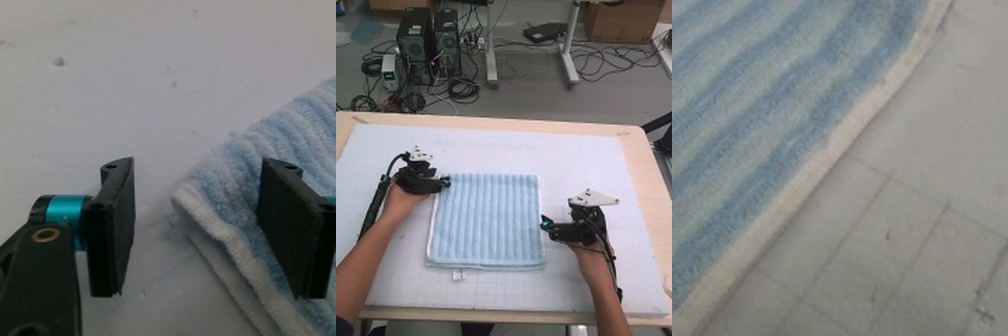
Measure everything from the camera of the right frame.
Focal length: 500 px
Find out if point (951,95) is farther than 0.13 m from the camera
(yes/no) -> yes
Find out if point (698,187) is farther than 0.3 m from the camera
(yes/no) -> no
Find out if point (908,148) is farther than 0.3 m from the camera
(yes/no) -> no
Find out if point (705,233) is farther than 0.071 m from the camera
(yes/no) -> yes
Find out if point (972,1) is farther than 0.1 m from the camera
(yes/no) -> yes
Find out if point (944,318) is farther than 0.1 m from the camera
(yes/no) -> yes
